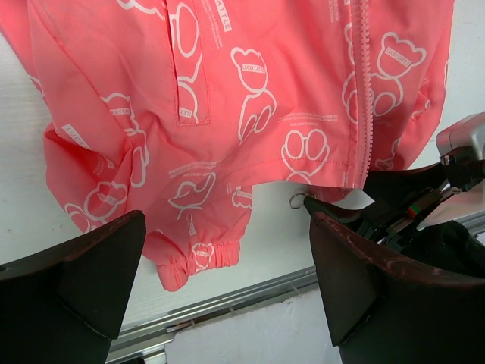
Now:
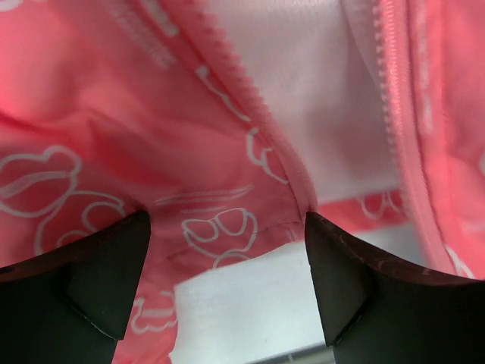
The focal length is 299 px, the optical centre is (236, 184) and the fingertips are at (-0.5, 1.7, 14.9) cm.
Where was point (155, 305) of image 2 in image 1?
[244, 190]
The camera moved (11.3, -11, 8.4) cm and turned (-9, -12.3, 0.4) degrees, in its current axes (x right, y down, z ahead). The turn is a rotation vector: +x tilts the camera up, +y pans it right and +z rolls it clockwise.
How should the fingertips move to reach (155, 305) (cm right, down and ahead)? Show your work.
In image 1: (244, 190)
Lens distortion: small
Without the rotation = (244, 190) rotated by (9, 12.3, -0.4) degrees = (310, 142)
Shift in y = 142 − 305 = -163 px
Pixels from centre = 142 − 184 = -42 px
Depth = (focal length × move down − pixels from centre × move ahead) / shift = (299 × (-11) − (-42) × 8.4) / (-163) = (-3289 − (-352.8)) / (-163) = -2936.2 / (-163) = 18.0 cm
Right of the camera = (x − centre x) × depth / focal length = (155 − 236) × 18.0 / 299 = -4.9 cm
Down from the camera = (y − centre y) × depth / focal length = (305 − 184) × 18.0 / 299 = 7.3 cm
From the fingertips = (right, down, depth) − fingertips = (-4.9, 7.3, 18.0) − (-0.5, 1.7, 14.9) = (-4.4, 5.6, 3.1) cm
Would closing now pinch that exact spot? no
